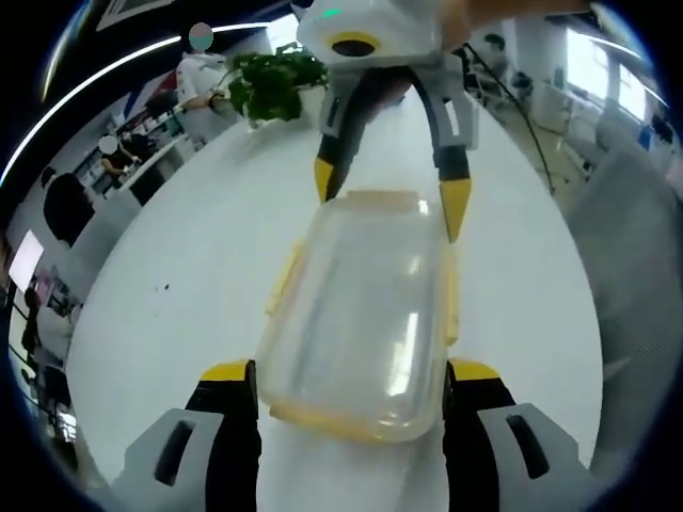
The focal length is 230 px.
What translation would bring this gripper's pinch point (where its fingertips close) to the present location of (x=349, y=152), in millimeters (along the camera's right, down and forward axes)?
(4, -135, 46)

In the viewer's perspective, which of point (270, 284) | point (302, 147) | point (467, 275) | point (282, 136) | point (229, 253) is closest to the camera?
point (467, 275)

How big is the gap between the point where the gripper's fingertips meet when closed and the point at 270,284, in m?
0.151

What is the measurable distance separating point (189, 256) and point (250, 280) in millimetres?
167

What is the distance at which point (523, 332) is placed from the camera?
0.153 meters

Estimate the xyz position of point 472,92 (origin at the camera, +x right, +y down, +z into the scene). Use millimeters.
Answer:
(1486, -1960, 1874)

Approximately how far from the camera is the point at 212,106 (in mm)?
903

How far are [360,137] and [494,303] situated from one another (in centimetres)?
19.2

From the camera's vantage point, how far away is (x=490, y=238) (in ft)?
0.734

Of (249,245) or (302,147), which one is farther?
(302,147)

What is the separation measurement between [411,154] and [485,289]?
0.902 ft

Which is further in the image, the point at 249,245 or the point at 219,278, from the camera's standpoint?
the point at 249,245

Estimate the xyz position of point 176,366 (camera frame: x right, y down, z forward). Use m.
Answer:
(-0.214, 0.138, 0.197)

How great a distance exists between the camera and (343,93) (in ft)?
0.450

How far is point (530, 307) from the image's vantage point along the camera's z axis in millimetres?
164

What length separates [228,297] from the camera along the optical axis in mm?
248

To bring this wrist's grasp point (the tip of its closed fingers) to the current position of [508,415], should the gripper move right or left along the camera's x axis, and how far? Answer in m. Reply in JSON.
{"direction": "right", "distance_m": 0.057}

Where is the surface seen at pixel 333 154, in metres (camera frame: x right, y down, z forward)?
(-0.012, -0.082, 0.169)

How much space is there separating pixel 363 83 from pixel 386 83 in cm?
1.7

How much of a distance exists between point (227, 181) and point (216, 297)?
1.082 feet

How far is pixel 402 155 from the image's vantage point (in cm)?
36.5

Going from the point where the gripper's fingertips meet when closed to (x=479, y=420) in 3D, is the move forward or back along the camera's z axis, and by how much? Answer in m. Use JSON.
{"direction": "back", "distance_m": 0.074}

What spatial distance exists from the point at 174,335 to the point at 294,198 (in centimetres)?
27.3

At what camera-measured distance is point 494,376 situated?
0.074 meters

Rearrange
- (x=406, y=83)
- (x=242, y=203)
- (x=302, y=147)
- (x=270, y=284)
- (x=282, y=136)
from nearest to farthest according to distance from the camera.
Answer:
1. (x=406, y=83)
2. (x=270, y=284)
3. (x=242, y=203)
4. (x=302, y=147)
5. (x=282, y=136)

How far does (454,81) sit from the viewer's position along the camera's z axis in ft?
0.315
